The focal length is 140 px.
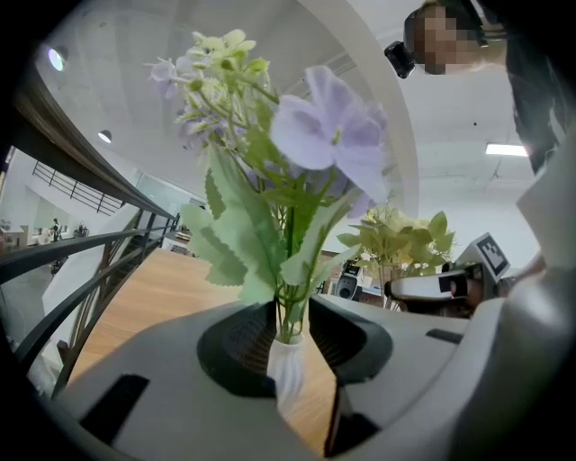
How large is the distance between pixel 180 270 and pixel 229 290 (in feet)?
0.74

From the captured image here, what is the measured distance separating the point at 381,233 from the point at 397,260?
52mm

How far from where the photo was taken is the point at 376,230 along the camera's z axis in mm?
185

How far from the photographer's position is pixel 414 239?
0.519 feet

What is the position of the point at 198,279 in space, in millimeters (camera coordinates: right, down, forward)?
(-347, 191, 447)

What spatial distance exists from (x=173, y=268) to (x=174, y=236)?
1.43 meters

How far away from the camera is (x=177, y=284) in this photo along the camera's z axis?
0.33m

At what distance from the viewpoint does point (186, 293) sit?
0.31m

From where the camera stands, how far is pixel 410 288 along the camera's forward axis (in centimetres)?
12.4

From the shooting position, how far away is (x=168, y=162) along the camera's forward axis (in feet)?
10.62

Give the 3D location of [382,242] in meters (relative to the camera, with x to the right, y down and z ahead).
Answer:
(0.142, 0.019, 0.182)

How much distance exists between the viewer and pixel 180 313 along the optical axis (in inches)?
8.43

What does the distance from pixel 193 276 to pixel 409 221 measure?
658 millimetres

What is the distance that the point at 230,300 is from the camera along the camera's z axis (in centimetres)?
39.1

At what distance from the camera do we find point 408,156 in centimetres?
93.1

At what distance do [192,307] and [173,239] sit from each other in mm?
1522

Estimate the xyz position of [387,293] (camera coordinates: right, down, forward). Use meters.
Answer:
(0.130, 0.084, 0.148)
